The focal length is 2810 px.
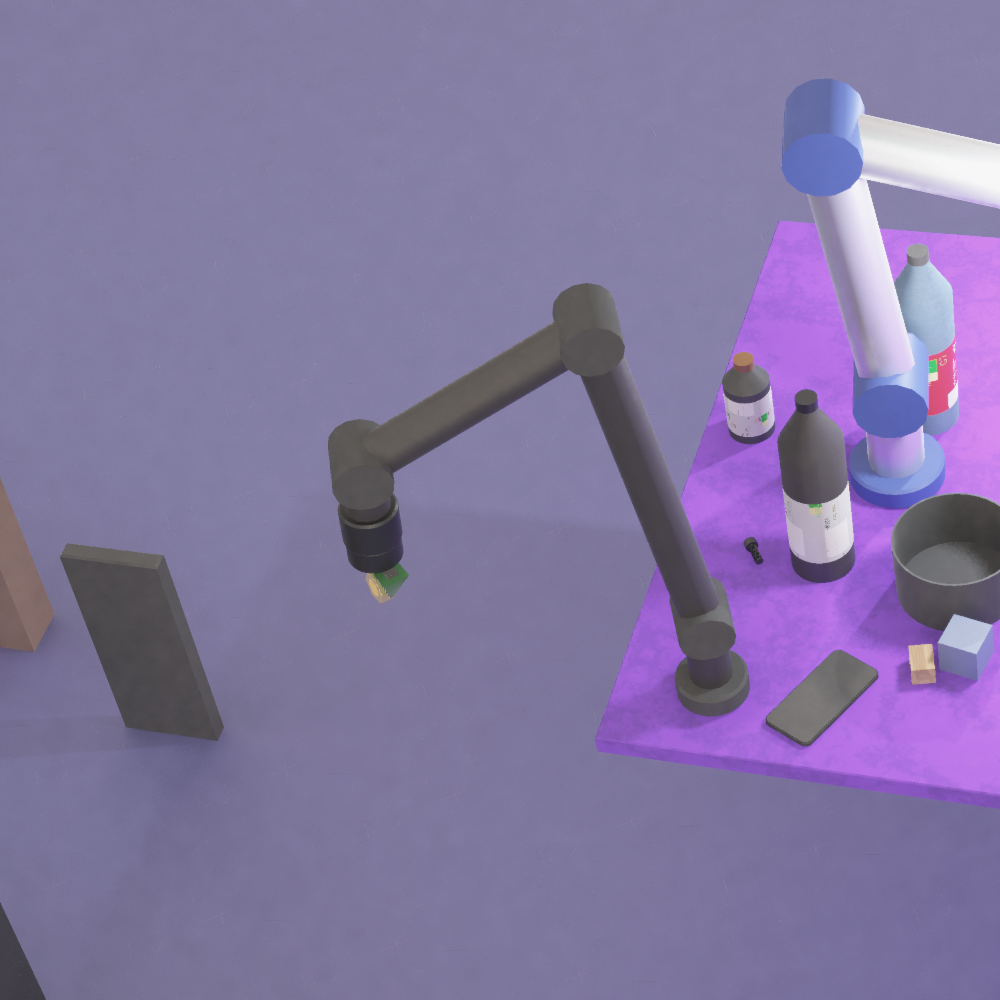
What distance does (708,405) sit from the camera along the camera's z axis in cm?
543.9

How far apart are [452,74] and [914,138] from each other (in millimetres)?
2905

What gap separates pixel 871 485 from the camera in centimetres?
390.7

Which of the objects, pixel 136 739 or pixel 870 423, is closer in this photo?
pixel 870 423

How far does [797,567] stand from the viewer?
3.85m

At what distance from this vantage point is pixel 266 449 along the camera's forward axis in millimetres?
5546

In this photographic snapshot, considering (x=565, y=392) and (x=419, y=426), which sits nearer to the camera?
(x=419, y=426)

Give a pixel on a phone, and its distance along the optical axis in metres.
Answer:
(821, 697), 3.690 metres

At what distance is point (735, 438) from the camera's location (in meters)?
4.06

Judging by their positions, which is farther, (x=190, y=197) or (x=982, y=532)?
(x=190, y=197)

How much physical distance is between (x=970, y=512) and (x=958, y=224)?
2.00m

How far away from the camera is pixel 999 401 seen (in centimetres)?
403.2

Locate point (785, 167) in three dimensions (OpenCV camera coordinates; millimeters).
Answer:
(357, -415, 3510)

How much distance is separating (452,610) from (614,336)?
1991 mm

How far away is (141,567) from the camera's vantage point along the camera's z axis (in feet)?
15.47

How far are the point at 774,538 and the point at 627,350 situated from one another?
171.2 centimetres

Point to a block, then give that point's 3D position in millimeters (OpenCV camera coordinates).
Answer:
(965, 647), at (605, 192, 3651)

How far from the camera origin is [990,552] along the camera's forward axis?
3.83 meters

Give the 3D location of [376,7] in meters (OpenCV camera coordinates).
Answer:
(-0.287, -1.146, 6.538)
